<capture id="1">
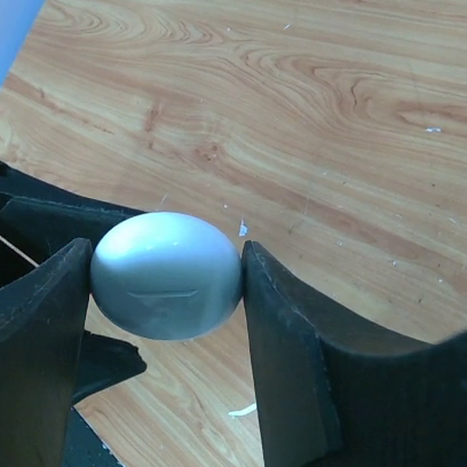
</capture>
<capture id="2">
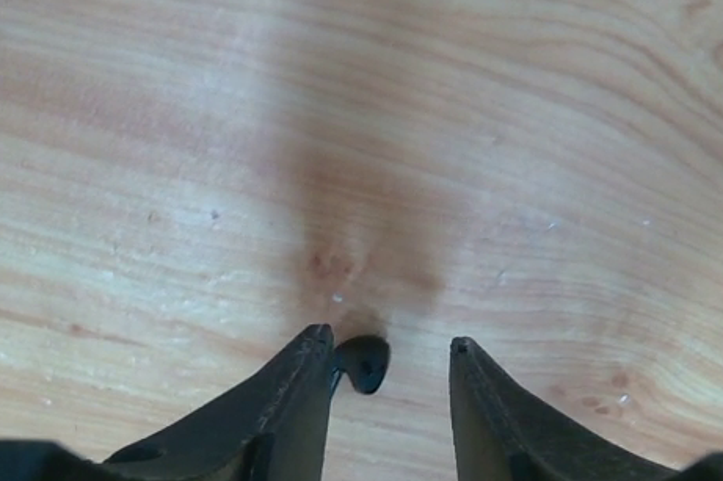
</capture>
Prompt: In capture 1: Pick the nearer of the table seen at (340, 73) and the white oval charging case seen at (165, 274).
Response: The white oval charging case.

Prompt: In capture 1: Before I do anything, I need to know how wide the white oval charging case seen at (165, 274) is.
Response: 4.5 cm.

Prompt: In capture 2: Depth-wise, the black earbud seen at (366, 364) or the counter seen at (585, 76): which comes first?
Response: The counter.

